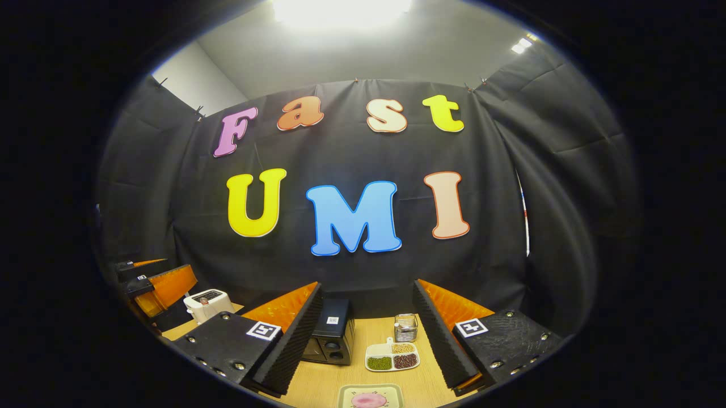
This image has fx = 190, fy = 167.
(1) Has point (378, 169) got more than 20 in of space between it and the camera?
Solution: yes
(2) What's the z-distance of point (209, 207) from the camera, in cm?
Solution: I'd estimate 67.8 cm.
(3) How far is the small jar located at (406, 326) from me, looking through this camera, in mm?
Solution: I'd say 504 mm.
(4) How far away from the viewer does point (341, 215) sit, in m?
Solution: It's 0.733 m away.
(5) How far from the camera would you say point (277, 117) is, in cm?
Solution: Roughly 84.4 cm from the viewpoint.
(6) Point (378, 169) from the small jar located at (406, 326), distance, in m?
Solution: About 0.733 m apart.
